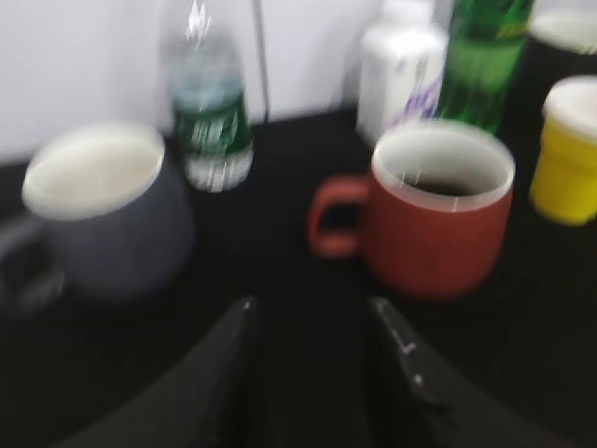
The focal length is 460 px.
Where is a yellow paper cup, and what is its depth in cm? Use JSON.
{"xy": [567, 149], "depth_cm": 31.0}
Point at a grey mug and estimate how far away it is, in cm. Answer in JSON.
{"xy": [103, 215], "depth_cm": 24.1}
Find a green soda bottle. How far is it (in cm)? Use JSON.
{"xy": [484, 55], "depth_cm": 36.5}
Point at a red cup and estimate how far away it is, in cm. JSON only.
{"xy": [434, 218], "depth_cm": 24.2}
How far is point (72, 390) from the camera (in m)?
0.25
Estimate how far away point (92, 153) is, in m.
0.30
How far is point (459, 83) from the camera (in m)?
0.39
